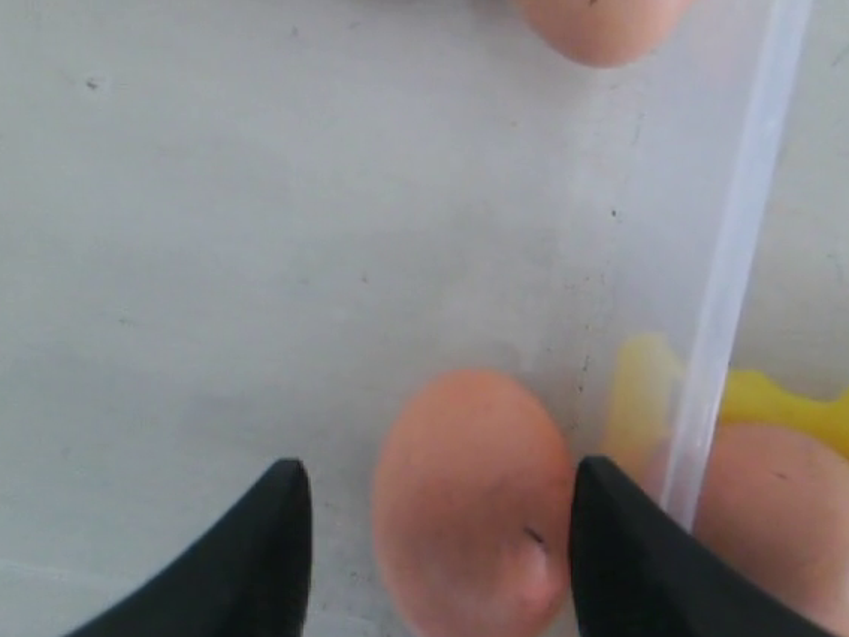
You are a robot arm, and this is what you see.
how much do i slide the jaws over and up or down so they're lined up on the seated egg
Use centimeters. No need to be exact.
right by 6 and down by 0
